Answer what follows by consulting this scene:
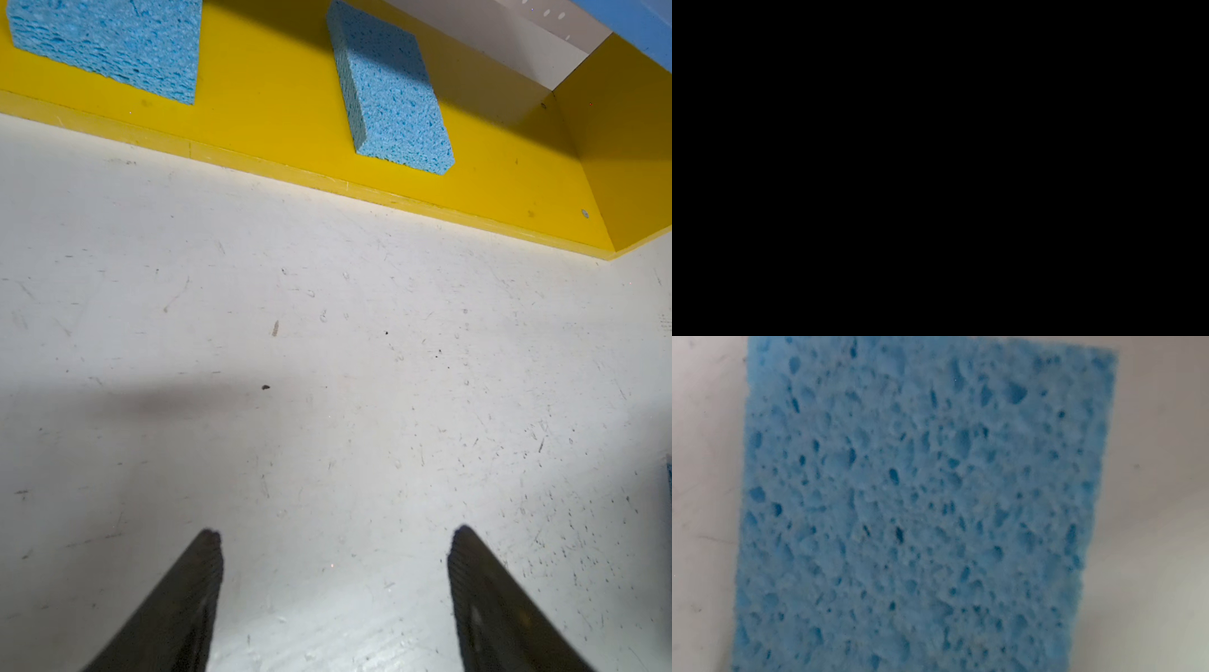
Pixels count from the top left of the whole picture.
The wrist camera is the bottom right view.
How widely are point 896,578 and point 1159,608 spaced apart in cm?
6.6

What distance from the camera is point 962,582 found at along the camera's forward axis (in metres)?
0.08

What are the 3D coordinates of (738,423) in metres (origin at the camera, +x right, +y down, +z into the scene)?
(-0.050, -0.019, 0.090)

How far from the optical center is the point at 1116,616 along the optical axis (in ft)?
0.33

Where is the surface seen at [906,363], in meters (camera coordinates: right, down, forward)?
(-0.008, -0.026, 0.081)

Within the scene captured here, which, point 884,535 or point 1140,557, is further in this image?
point 1140,557

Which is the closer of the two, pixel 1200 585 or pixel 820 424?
pixel 820 424

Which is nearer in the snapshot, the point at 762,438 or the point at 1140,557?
the point at 762,438

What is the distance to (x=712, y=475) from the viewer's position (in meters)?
0.09

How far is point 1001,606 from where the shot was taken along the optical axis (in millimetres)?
83

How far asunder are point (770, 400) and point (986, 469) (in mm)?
47

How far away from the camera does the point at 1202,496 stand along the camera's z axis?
0.334ft

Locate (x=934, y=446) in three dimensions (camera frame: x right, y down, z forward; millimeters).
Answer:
(-2, -11, 81)

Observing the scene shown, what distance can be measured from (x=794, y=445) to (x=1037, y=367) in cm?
5.1

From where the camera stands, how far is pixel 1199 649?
0.10m

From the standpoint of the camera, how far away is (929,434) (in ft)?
0.27

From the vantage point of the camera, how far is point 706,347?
0.293 feet

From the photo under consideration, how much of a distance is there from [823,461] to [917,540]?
2.5 cm

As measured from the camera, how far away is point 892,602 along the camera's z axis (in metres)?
0.08

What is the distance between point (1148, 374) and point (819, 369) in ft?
0.24
